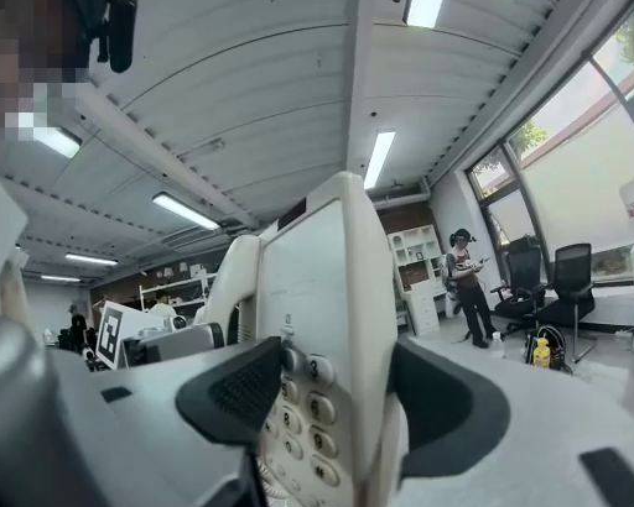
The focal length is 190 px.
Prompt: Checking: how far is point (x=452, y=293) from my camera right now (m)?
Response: ~1.97 metres.

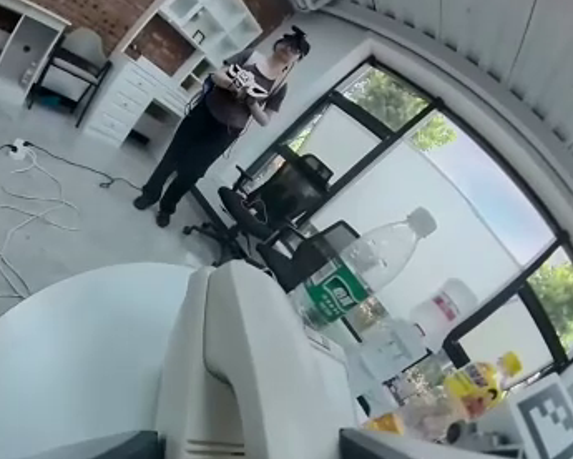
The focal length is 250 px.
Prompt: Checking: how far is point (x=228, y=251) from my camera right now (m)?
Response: ~2.13 metres.

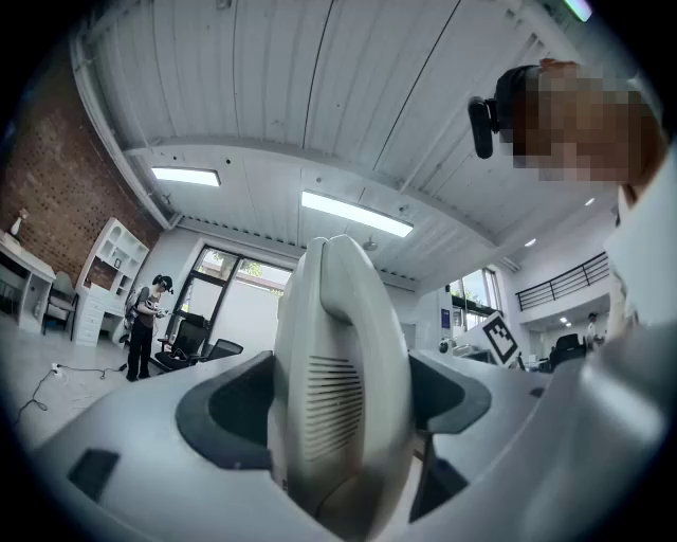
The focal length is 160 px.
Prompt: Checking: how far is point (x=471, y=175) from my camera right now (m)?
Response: ~1.18 metres.

